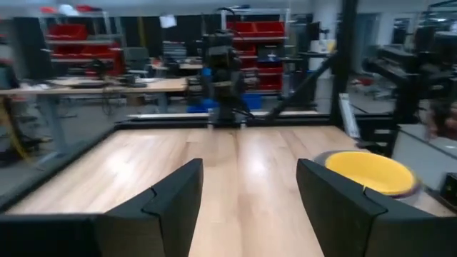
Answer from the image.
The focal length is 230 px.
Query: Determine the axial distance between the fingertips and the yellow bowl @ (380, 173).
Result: 23.3 cm
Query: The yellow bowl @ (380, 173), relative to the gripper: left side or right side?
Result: right
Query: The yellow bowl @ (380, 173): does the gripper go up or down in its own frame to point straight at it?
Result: down
